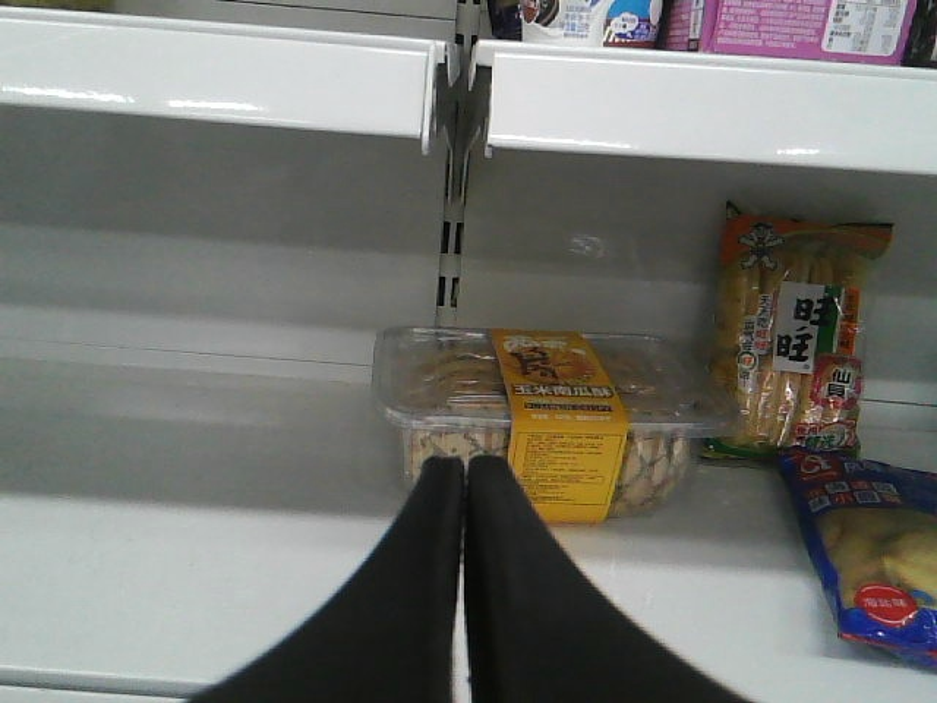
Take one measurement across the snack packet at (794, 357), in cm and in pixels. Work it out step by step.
Physical size ~ 17.7 cm
Edge pixels: (786, 445), (807, 223)
Size in pixels = sqrt((807 - 786)**2 + (445 - 223)**2) = 223 px
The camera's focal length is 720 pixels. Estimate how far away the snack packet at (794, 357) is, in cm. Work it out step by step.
Distance = focal length * physical size / size in pixels = 720 * 17.7 / 223 = 57.1 cm
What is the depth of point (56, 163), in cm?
61.1
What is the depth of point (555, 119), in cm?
22.1
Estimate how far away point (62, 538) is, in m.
0.444
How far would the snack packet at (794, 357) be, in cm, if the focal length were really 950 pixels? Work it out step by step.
Distance = focal length * physical size / size in pixels = 950 * 17.7 / 223 = 75.4 cm
